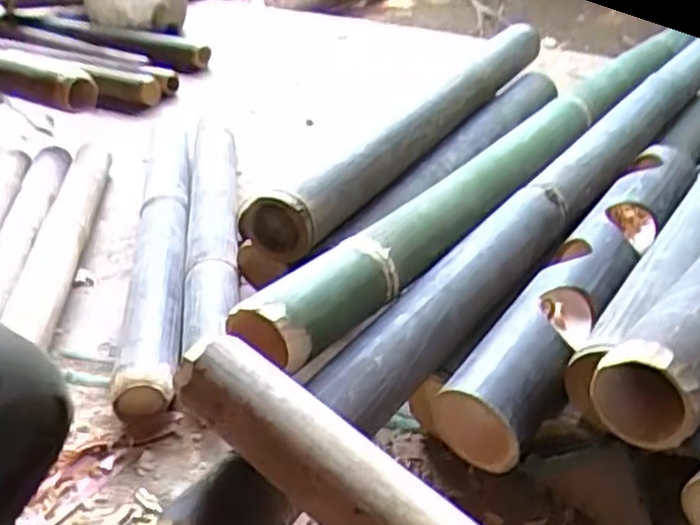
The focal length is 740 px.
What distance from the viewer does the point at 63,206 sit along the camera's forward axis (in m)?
0.971

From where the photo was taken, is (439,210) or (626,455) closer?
(626,455)

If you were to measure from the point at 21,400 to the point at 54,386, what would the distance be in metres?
0.022

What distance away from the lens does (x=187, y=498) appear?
0.476 metres

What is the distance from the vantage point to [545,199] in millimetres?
785

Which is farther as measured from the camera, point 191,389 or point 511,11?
point 511,11

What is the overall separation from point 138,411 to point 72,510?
104 mm

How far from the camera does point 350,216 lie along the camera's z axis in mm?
859

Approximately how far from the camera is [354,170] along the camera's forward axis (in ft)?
2.737

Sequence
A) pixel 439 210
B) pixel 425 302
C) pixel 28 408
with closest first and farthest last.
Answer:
pixel 28 408 < pixel 425 302 < pixel 439 210

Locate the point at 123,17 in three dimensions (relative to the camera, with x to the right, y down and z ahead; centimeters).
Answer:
(-47.7, -51.7, 156.5)

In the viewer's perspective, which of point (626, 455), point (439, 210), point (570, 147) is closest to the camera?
point (626, 455)

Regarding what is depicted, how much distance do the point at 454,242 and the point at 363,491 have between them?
0.352 m

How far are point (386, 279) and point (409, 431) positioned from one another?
155 millimetres

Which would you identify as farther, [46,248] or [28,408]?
[46,248]

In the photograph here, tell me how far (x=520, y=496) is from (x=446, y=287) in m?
0.186

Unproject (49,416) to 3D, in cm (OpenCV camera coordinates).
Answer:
(-16.3, 8.4, 40.3)

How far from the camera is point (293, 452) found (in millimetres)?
440

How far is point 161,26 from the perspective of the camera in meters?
1.628

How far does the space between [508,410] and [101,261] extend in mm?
604

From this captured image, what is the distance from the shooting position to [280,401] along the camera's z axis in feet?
1.511

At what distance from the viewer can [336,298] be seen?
58.3cm

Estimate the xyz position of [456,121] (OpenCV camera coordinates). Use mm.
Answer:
(151, -198, 1046)
